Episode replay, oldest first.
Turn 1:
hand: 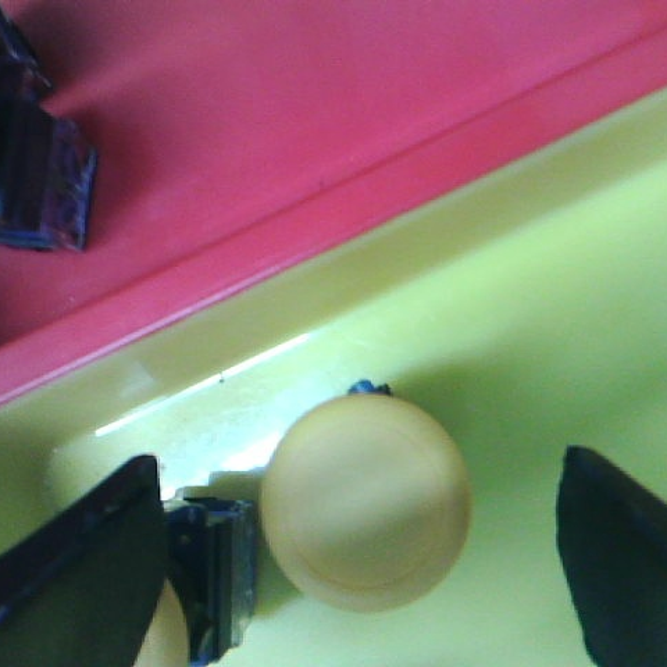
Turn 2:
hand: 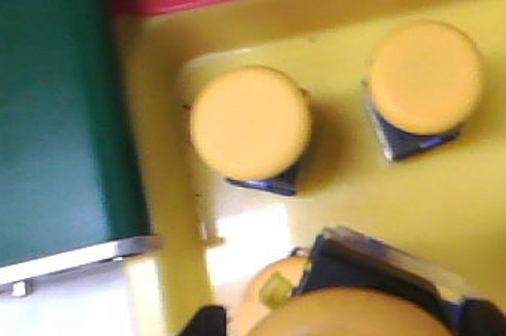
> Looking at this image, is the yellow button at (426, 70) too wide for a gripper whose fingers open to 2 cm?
Yes.
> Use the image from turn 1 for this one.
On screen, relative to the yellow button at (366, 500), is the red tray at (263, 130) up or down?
up
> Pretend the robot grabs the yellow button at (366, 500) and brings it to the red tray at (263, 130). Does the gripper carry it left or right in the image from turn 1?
left
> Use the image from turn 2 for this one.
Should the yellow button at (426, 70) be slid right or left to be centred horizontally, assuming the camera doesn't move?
left
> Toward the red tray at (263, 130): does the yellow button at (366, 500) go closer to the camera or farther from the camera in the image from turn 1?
farther
